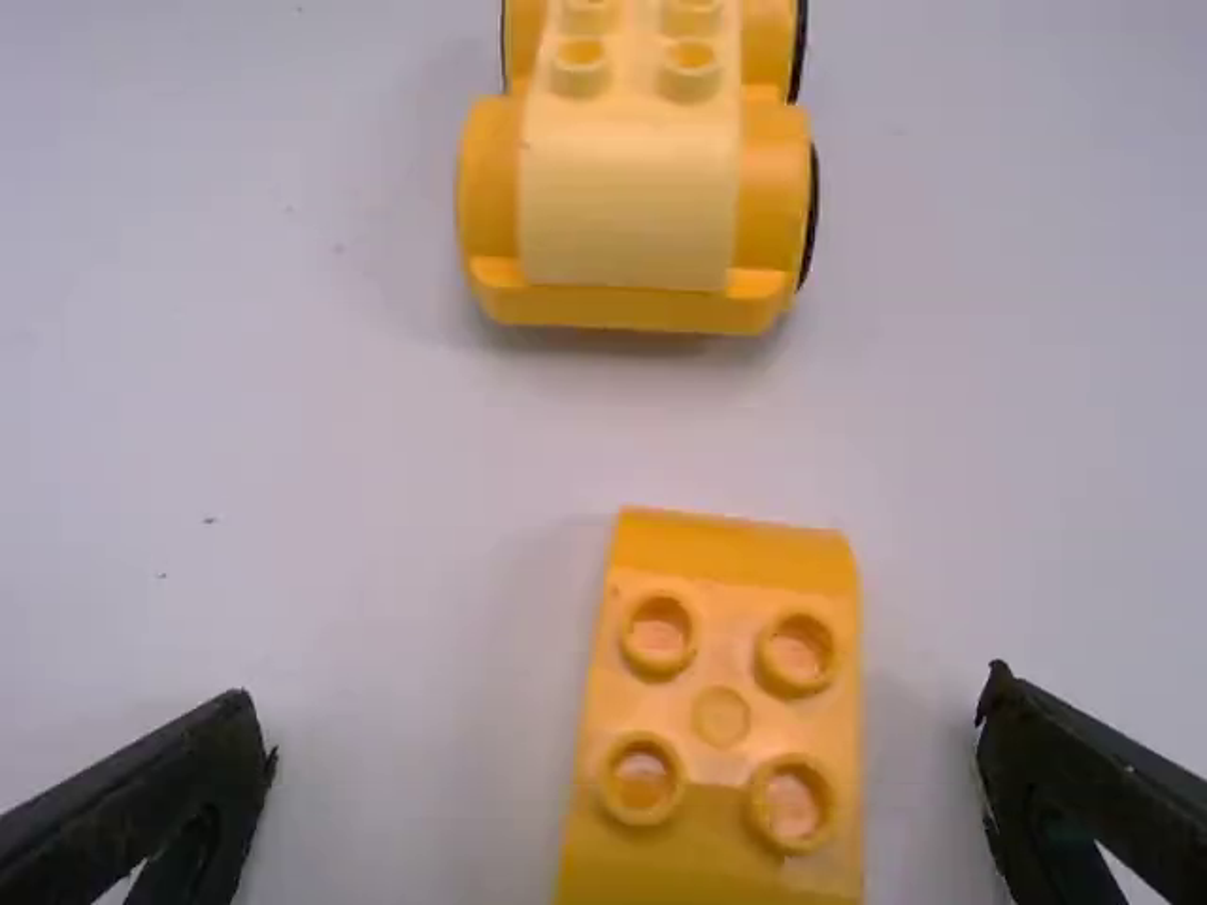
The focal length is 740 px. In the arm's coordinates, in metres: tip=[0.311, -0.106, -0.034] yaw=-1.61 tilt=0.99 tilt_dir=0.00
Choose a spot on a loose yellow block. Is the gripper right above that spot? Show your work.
Loose yellow block: at (719, 715)
Going straight down, the gripper lands at: (623, 726)
Gap right in the picture: about 0.012 m
Gap up in the picture: about -0.001 m
Picture right, in the arm's axes = (cos(yaw), sin(yaw)) = (cos(-1.61), sin(-1.61)) = (-0.039, -0.999)
Picture up, in the arm's axes = (-sin(yaw), cos(yaw)) = (0.999, -0.039)
Move = gap right * picture right + gap up * picture up = 0.012 * (-0.039, -0.999) + (-0.001) * (0.999, -0.039) = (-0.001, -0.012) m
Goal = tip + move = (0.311, -0.106) + (-0.001, -0.012) = (0.310, -0.118) m
Distance to move = sqrt((-0.001)^2 + (-0.012)^2) = 0.012 m
Lined up (within 0.02 m)? 0.012 < 0.02, so yes
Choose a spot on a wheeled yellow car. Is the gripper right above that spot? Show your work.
Wheeled yellow car: at (634, 210)
Going straight down, the gripper lands at: (623, 726)
Gap right in the picture: about 0.004 m
Gap up in the picture: about 0.068 m
Picture right, in the arm's axes = (cos(yaw), sin(yaw)) = (cos(-1.61), sin(-1.61)) = (-0.039, -0.999)
Picture up, in the arm's axes = (-sin(yaw), cos(yaw)) = (0.999, -0.039)
Move = gap right * picture right + gap up * picture up = 0.004 * (-0.039, -0.999) + 0.068 * (0.999, -0.039) = (0.068, -0.007) m
Goal = tip + move = (0.311, -0.106) + (0.068, -0.007) = (0.379, -0.113) m
Distance to move = sqrt(0.068^2 + (-0.007)^2) = 0.068 m
Lined up (within 0.02 m)? 0.068 >= 0.02, so no
